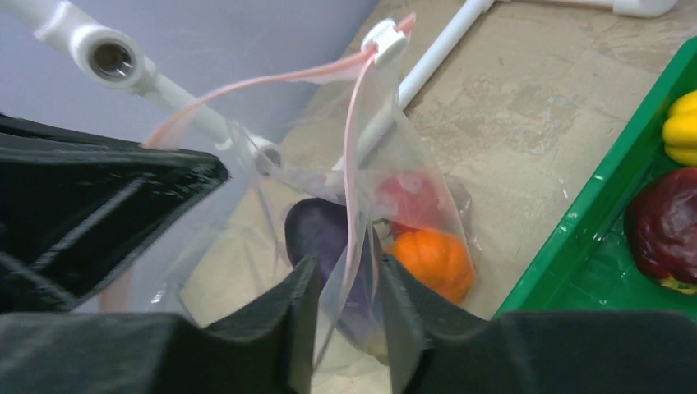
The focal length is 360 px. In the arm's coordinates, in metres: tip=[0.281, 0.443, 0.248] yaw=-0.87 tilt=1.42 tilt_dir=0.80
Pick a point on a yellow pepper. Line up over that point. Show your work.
Yellow pepper: pixel (676, 147)
Where the gripper would land: (487, 352)
Gap right in the image ~ 0.179 m
Gap up in the image ~ 0.125 m
Image right, in the arm's axes = (cos(yaw), sin(yaw)) = (cos(-0.87), sin(-0.87)) = (0.645, -0.764)
Image up, in the arm's axes = (-sin(yaw), cos(yaw)) = (0.764, 0.645)
Move = gap right * image right + gap up * image up = 0.179 * (0.645, -0.764) + 0.125 * (0.764, 0.645) = (0.211, -0.056) m
Goal = tip + move = (0.281, 0.443) + (0.211, -0.056) = (0.492, 0.387) m
Length of the move = sqrt(0.211**2 + (-0.056)**2) = 0.218 m
Lined up before the move (within 0.02 m)? 0.218 >= 0.02, so no
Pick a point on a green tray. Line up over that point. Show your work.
Green tray: pixel (582, 275)
Where the gripper would land: (487, 352)
Gap right in the image ~ 0.090 m
Gap up in the image ~ 0.051 m
Image right, in the arm's axes = (cos(yaw), sin(yaw)) = (cos(-0.87), sin(-0.87)) = (0.645, -0.764)
Image up, in the arm's axes = (-sin(yaw), cos(yaw)) = (0.764, 0.645)
Move = gap right * image right + gap up * image up = 0.090 * (0.645, -0.764) + 0.051 * (0.764, 0.645) = (0.097, -0.036) m
Goal = tip + move = (0.281, 0.443) + (0.097, -0.036) = (0.378, 0.407) m
Length of the move = sqrt(0.097**2 + (-0.036)**2) = 0.103 m
Lined up before the move (within 0.02 m)? 0.103 >= 0.02, so no
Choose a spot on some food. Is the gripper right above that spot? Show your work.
Food: pixel (662, 209)
Where the gripper would land: (487, 352)
Gap right in the image ~ 0.144 m
Gap up in the image ~ 0.063 m
Image right, in the arm's axes = (cos(yaw), sin(yaw)) = (cos(-0.87), sin(-0.87)) = (0.645, -0.764)
Image up, in the arm's axes = (-sin(yaw), cos(yaw)) = (0.764, 0.645)
Move = gap right * image right + gap up * image up = 0.144 * (0.645, -0.764) + 0.063 * (0.764, 0.645) = (0.141, -0.069) m
Goal = tip + move = (0.281, 0.443) + (0.141, -0.069) = (0.422, 0.374) m
Length of the move = sqrt(0.141**2 + (-0.069)**2) = 0.157 m
Lined up (within 0.02 m)? 0.157 >= 0.02, so no
